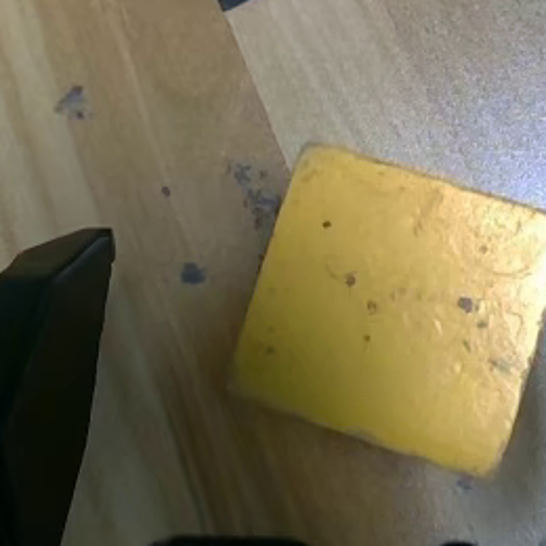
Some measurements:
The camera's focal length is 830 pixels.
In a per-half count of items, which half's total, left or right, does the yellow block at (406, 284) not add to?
Left.
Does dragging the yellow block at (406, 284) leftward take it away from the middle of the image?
No.
